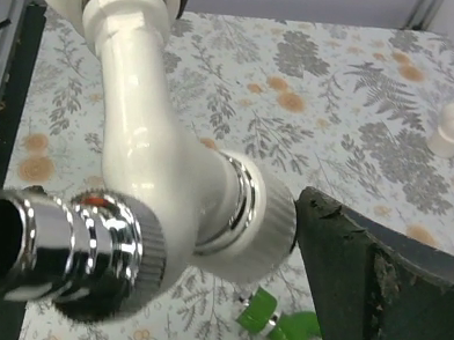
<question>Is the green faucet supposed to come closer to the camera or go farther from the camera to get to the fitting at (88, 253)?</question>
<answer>closer</answer>
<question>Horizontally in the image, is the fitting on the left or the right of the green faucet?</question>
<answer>left</answer>
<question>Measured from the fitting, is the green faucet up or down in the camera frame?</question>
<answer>down</answer>
